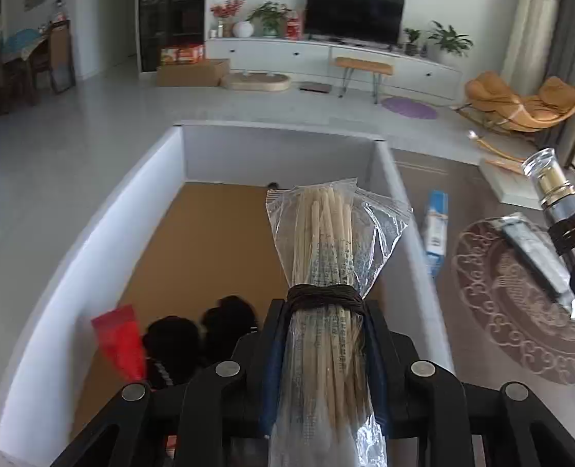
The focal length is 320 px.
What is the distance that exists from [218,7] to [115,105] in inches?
51.58

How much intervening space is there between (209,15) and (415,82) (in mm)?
2023

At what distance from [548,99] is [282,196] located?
2603 millimetres

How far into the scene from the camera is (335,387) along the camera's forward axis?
90 mm

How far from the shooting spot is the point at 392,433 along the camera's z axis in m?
0.068

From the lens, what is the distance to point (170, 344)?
0.239 m

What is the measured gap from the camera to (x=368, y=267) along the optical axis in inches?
5.20

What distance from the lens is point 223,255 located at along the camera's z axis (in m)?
0.370

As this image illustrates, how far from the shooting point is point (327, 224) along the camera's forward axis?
0.142 metres

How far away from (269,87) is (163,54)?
1.127 metres

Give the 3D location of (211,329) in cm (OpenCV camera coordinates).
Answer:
(-6.5, 8.1, 25.3)

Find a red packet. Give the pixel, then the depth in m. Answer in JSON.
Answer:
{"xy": [121, 339], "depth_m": 0.216}

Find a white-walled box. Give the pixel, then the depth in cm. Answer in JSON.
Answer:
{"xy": [421, 281], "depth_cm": 22.3}

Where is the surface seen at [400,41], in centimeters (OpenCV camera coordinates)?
(98.4, -174.7, 235.0)

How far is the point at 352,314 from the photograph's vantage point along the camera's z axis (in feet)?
0.360

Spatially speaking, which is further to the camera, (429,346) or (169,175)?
(169,175)

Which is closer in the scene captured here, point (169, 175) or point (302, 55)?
point (169, 175)

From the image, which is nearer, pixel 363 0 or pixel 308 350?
pixel 308 350

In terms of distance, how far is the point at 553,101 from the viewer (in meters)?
1.544
